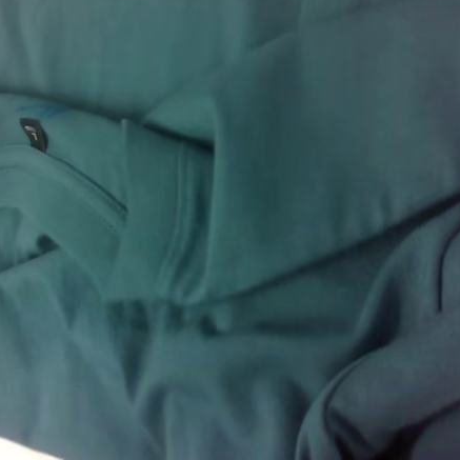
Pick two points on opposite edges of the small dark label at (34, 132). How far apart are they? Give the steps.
Physical span: about 1.9 cm
Endpoints: (27, 118), (43, 151)
Apparent span = sqrt((43 - 27)^2 + (151 - 118)^2) = 37 px
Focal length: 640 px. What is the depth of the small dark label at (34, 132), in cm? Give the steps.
Depth = focal length * physical span / apparent span = 640 * 1.9 / 37 = 32.9 cm
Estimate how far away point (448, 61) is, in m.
0.201
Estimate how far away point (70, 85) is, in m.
0.302
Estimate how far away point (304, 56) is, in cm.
22.5
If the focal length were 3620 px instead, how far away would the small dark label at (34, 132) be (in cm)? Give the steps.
Depth = focal length * physical span / apparent span = 3620 * 1.9 / 37 = 185.9 cm
